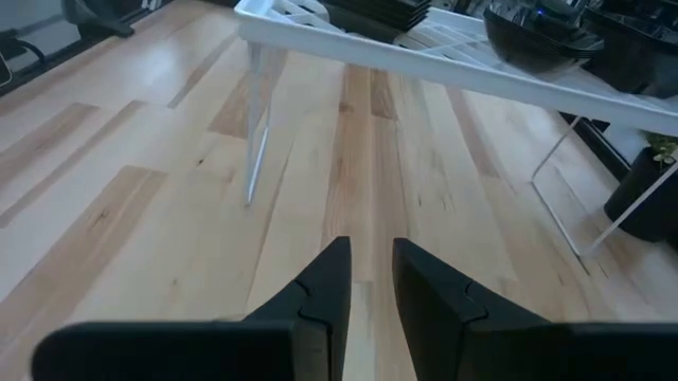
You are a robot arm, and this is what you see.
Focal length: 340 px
Do I correct left or right to get aligned with the long white lattice-patterned tray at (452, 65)? right
you need to point at the long white lattice-patterned tray - up or down in your camera picture? up
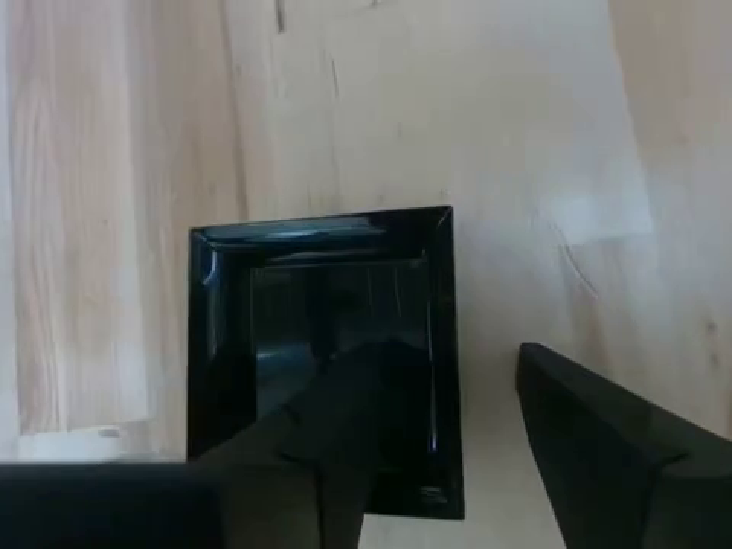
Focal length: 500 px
Do I correct left or right to get aligned with the square black plate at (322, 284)? left
you need to point at the square black plate - up or down in your camera picture? up
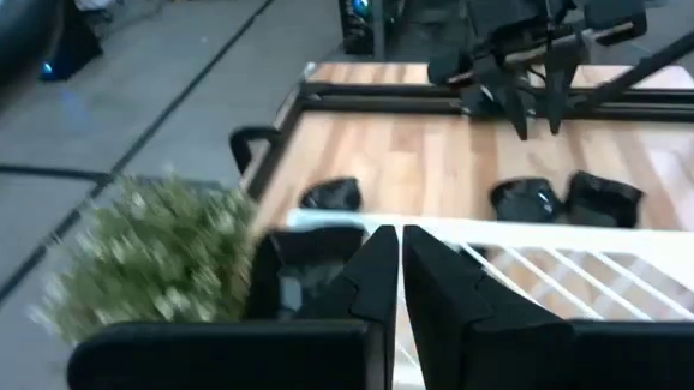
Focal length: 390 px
Do I correct left or right to get aligned with the plant? left
you need to point at the plant - up or down in your camera picture? down
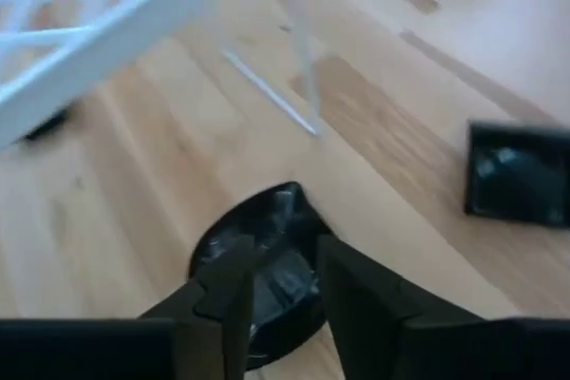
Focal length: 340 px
Do I correct left or right to get aligned with the square glossy black mini plate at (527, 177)? right
